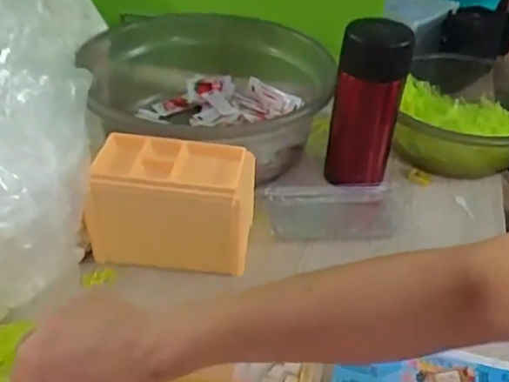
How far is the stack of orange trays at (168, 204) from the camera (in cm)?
50.0
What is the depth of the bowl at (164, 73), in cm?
65.2
